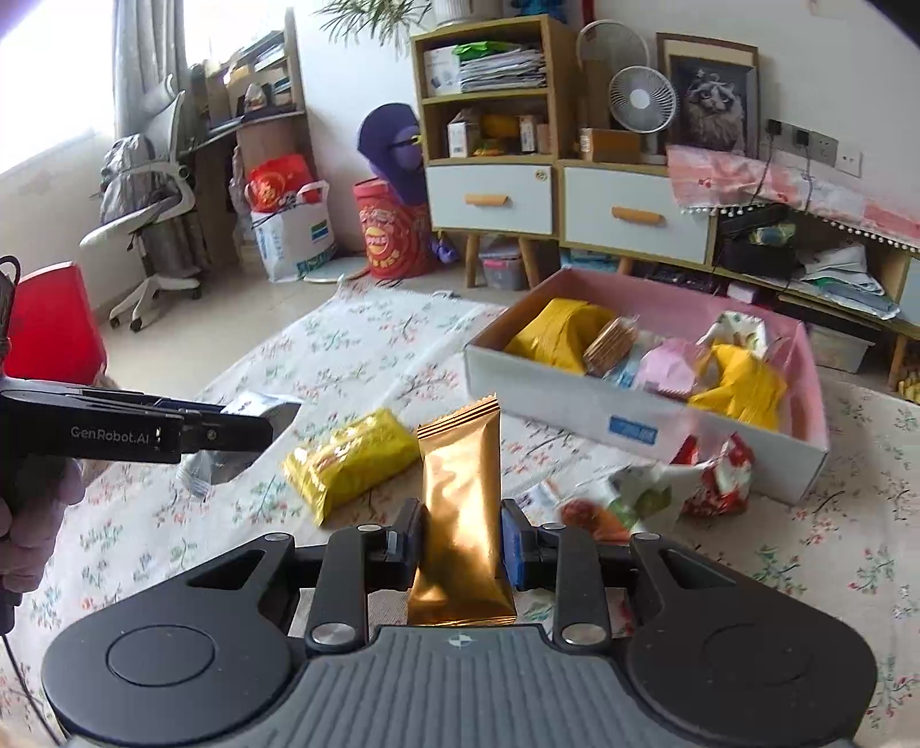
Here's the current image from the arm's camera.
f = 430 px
the pink box seen at x=647, y=424 to the floral cloth seen at x=110, y=554 straight line:
38.3 cm
the yellow packet seen at x=375, y=447 measured length:
8.1 cm
